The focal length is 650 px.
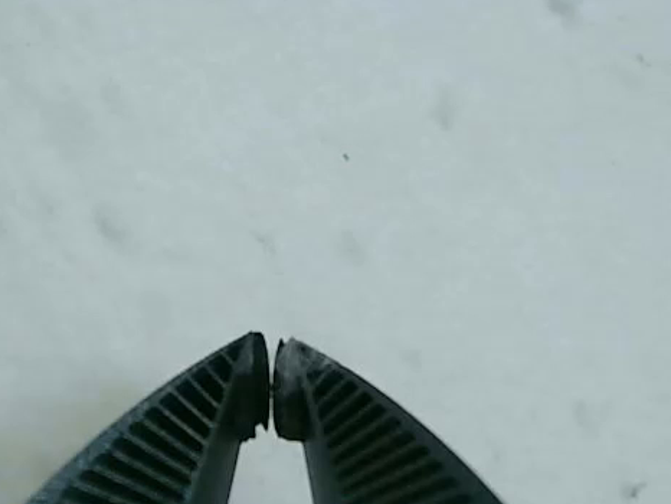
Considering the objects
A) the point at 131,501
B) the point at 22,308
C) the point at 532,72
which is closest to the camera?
the point at 131,501

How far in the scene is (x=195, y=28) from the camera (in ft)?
0.66

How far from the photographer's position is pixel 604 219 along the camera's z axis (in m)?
0.22

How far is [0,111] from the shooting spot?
0.18 metres

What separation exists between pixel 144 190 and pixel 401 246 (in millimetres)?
76

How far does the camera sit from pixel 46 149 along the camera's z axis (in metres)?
0.18

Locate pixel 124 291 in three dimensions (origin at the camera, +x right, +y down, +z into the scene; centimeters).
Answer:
(-5.6, 1.0, 17.0)

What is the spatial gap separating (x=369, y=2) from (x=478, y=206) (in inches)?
3.01

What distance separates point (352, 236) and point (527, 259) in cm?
5.6

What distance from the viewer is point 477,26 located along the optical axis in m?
0.23

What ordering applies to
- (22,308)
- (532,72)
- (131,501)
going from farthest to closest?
(532,72)
(22,308)
(131,501)

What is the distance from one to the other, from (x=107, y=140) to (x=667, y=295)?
7.01 inches

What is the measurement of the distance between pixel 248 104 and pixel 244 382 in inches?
4.03

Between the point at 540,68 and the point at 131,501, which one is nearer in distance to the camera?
the point at 131,501

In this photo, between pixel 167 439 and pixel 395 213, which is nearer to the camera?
pixel 167 439

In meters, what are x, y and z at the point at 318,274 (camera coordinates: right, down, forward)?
(-0.005, 0.006, 0.185)

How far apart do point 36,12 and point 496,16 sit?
0.15m

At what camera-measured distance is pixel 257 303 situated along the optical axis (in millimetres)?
177

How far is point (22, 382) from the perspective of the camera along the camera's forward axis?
6.17 inches

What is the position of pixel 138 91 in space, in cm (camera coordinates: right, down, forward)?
(-5.8, -4.7, 19.1)

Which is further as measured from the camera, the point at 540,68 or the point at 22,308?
the point at 540,68

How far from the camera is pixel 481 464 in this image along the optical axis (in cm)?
18.0

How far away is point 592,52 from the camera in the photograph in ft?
0.79
